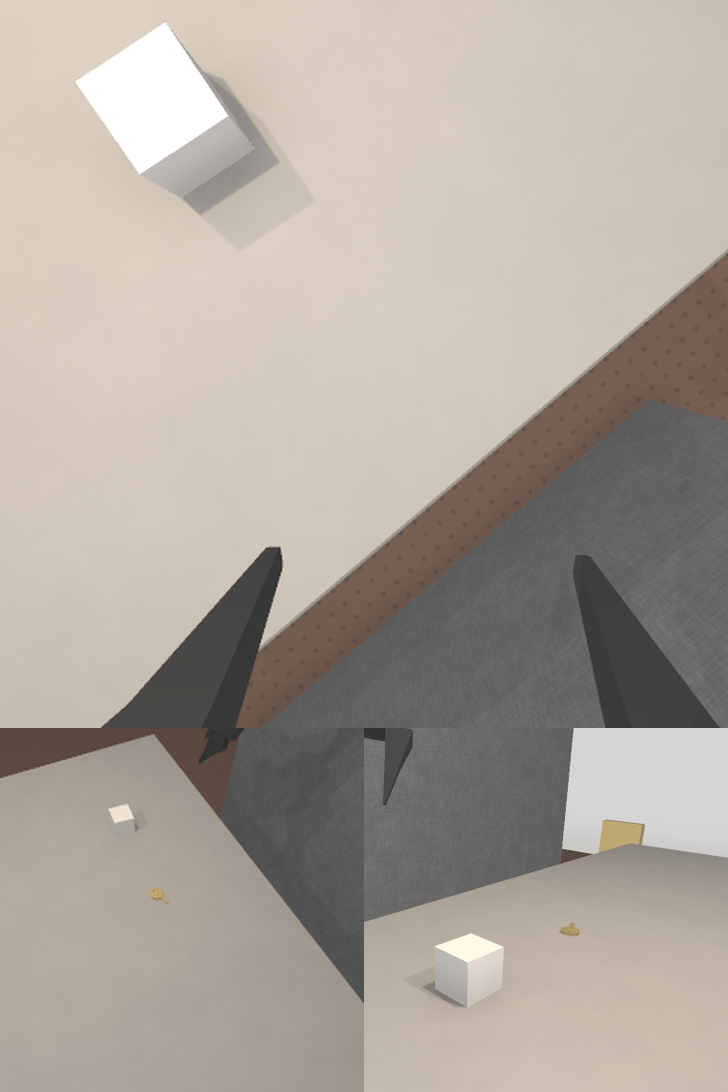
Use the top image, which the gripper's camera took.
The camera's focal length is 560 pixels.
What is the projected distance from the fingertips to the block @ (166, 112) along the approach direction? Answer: Something like 14.2 centimeters.
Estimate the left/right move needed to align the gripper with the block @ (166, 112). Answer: Roughly 10.6 centimeters left for the block @ (166, 112).
